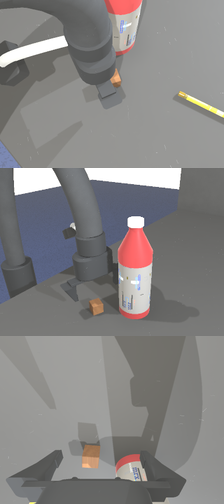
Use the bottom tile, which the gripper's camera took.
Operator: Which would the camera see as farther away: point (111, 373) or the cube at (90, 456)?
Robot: The cube at (90, 456)
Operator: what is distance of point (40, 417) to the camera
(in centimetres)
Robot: Around 14.4 centimetres
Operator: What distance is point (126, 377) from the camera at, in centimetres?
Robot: Around 12.2 centimetres
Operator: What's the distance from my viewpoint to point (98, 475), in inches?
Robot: Around 8.2 inches
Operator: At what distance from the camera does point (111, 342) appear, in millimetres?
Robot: Around 106 millimetres
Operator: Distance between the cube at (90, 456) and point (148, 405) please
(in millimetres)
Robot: Around 105 millimetres
